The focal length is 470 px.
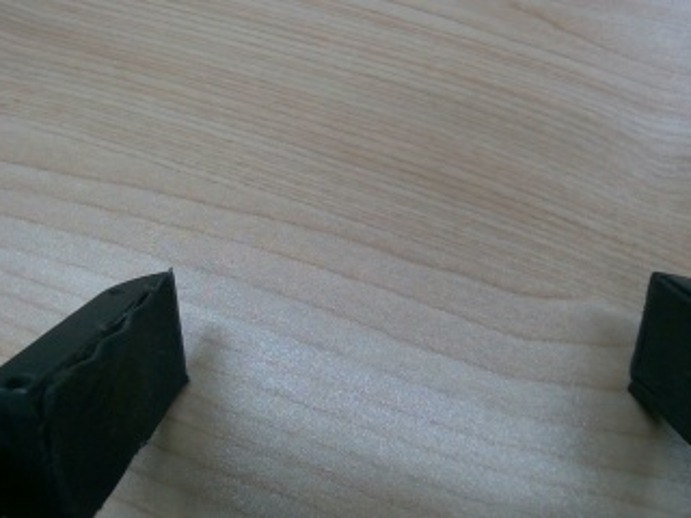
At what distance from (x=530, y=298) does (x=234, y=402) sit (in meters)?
0.067

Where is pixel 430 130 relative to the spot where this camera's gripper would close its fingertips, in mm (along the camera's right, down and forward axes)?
(9, -41, 13)

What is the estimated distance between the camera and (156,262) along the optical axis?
110 millimetres

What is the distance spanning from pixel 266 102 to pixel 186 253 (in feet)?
0.163

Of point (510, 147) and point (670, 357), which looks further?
point (510, 147)

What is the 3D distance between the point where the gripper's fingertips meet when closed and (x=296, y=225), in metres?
0.029

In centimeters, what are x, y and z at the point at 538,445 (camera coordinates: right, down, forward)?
(3.7, 3.6, 8.9)

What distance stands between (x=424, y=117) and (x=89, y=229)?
0.089 metres

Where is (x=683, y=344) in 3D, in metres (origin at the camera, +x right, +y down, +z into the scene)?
(0.053, 0.013, 0.071)

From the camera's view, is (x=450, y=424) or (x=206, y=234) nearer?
(x=450, y=424)

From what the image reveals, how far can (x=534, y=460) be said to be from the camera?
0.088 meters

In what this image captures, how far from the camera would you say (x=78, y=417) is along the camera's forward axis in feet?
0.195

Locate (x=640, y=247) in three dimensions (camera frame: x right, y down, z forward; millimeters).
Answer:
(69, -3, 107)

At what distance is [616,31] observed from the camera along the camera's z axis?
14.1 cm

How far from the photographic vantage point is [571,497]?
0.278 feet

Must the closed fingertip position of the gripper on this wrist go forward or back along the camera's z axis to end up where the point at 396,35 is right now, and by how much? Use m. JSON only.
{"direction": "forward", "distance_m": 0.031}

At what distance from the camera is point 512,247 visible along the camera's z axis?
0.108 m

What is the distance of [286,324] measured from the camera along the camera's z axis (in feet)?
0.334

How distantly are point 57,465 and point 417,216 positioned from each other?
8.4cm

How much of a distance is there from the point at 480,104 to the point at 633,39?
0.188 ft

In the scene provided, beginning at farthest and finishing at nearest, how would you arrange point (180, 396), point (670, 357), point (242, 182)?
point (242, 182), point (180, 396), point (670, 357)

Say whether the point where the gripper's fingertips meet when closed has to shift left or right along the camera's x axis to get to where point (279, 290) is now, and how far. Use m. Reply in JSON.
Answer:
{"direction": "left", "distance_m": 0.028}

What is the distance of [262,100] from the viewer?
132 millimetres

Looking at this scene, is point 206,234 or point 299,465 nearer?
point 299,465

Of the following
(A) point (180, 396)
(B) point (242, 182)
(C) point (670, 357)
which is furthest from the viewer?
(B) point (242, 182)

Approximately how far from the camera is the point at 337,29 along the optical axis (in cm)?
14.5

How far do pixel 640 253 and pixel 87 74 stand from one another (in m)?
0.157
